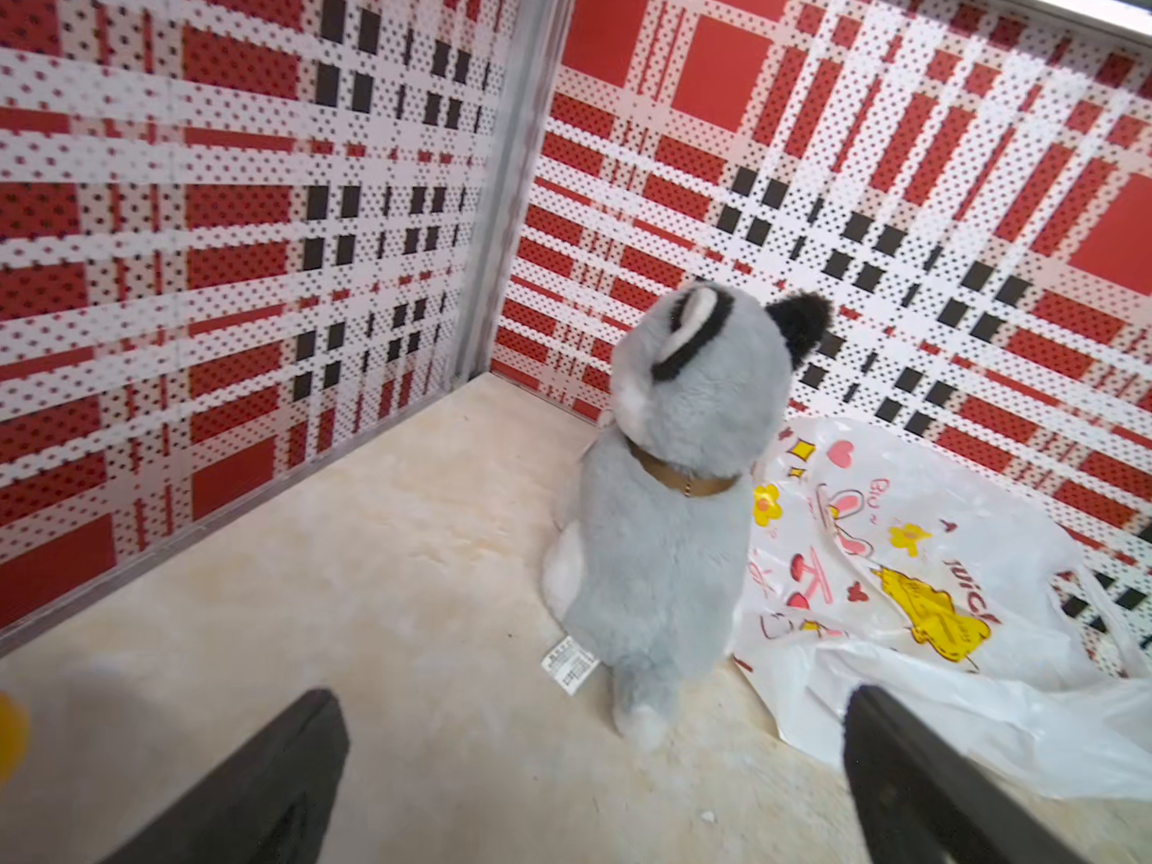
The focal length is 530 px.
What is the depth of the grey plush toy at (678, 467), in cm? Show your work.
Actual size ≈ 21.4 cm
Endpoints: (613, 680), (733, 288)
Size in pixels = √((733 - 613)² + (680 - 288)²) = 410 px
Distance from the camera = focal length × actual size / size in pixels = 530 × 21.4 / 410 = 27.7 cm
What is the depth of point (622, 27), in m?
0.48
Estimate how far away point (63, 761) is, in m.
0.21
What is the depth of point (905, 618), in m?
0.41
